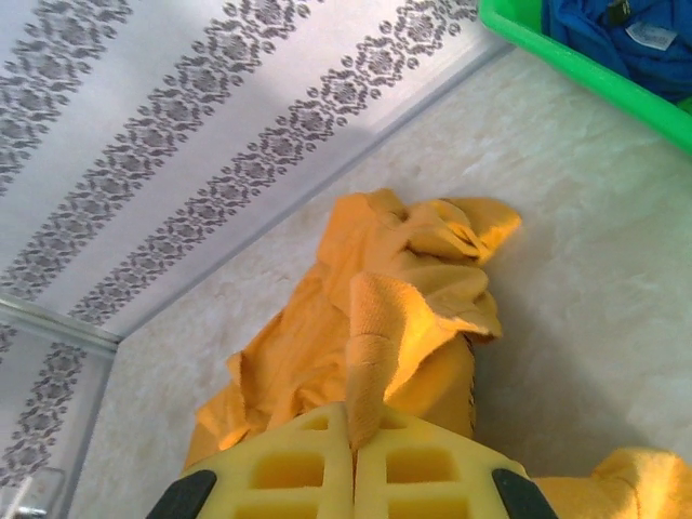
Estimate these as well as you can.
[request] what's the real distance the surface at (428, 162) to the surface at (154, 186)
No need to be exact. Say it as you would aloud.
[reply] Four hundred nineteen millimetres.
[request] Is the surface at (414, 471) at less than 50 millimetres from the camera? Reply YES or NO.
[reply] NO.
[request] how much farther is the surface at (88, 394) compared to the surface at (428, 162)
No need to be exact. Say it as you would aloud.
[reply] Three hundred seventy-eight millimetres.
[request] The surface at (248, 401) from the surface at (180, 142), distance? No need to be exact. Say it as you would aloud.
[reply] Three hundred sixty-seven millimetres.
